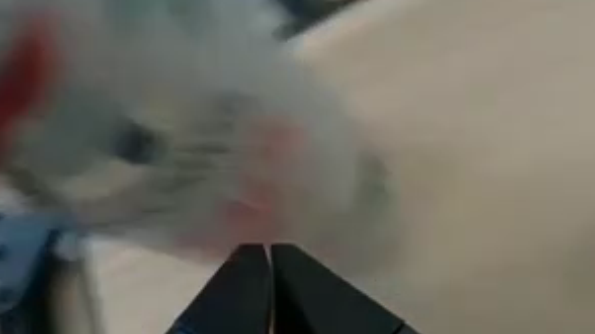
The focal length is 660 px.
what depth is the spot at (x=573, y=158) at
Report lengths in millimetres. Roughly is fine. 179
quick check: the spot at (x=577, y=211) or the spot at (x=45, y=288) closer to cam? spot at (x=577, y=211)
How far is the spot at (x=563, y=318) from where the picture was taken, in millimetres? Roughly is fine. 170
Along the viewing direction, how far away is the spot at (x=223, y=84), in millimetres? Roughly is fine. 108
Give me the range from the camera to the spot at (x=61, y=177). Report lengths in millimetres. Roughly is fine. 88
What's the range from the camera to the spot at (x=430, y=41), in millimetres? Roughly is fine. 204
